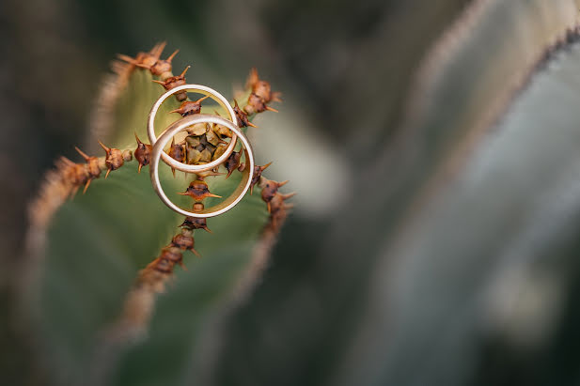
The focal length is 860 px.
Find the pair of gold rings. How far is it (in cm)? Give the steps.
Location: (204, 166)
Endpoints: (173, 88), (224, 212)
Size in the image = √((224 - 173)² + (212 - 88)²) = 134 px
Real size ≈ 2.6 cm
Depth = focal length · real size / size in the image = 860 · 2.6 / 134 = 16.7 cm
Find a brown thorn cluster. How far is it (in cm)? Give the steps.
Location: (152, 61)
Endpoints: (117, 56), (170, 63)
Size in the image = √((170 - 117)² + (63 - 56)²) = 53 px
Real size ≈ 1.2 cm
Depth = focal length · real size / size in the image = 860 · 1.2 / 53 = 19.5 cm
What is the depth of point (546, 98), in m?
0.22
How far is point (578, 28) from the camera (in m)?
0.19
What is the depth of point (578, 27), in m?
0.19
